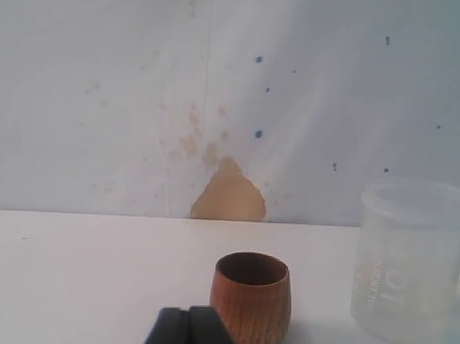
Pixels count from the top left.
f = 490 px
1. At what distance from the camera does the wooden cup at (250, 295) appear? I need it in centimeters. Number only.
42.3
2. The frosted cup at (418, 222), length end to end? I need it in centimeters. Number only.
16.3
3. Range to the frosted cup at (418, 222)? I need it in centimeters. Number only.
44.0
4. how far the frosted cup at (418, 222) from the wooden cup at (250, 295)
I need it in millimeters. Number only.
164
